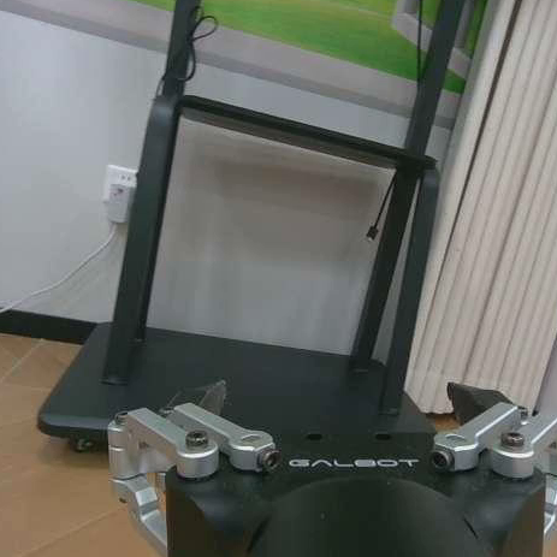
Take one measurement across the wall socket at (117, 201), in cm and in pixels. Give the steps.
Actual size: about 12.2 cm
Edges: (114, 221), (122, 168)
Apparent size = sqrt((122 - 114)^2 + (221 - 168)^2) = 54 px
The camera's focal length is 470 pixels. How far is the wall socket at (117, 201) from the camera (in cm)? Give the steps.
Depth = focal length * actual size / apparent size = 470 * 12.2 / 54 = 106.2 cm
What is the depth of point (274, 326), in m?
1.200
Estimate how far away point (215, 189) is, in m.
1.095
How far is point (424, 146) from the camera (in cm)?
102.2
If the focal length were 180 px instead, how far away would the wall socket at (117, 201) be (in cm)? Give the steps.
Depth = focal length * actual size / apparent size = 180 * 12.2 / 54 = 40.7 cm
